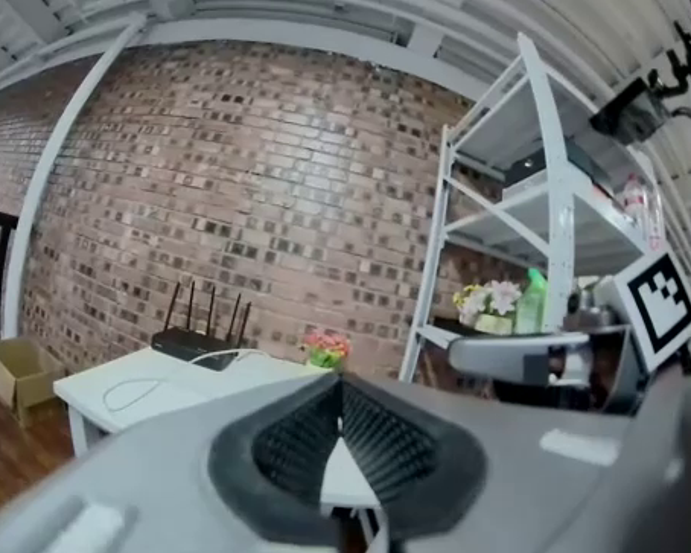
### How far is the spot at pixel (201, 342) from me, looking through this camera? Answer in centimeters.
approx. 65.7 cm

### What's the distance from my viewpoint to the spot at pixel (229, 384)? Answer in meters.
approx. 0.554 m

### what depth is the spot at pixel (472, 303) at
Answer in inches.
approx. 27.8 in

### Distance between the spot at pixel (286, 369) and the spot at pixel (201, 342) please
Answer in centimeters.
approx. 30.9 cm

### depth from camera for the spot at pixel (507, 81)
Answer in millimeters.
approx. 547 mm

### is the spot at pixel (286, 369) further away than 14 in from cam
yes

